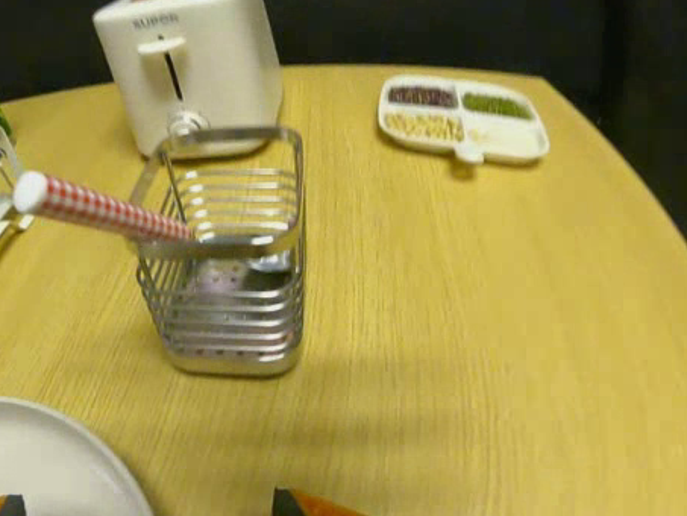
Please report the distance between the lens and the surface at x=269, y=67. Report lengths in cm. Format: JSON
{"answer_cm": 41.0}
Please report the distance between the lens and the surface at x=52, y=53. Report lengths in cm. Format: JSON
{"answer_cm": 59.8}
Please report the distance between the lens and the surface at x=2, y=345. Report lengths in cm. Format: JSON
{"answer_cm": 24.4}
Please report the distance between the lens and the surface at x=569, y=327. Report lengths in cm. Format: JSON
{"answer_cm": 26.6}
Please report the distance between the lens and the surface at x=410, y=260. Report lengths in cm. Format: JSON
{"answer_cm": 30.6}
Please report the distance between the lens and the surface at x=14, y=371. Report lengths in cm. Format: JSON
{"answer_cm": 22.9}
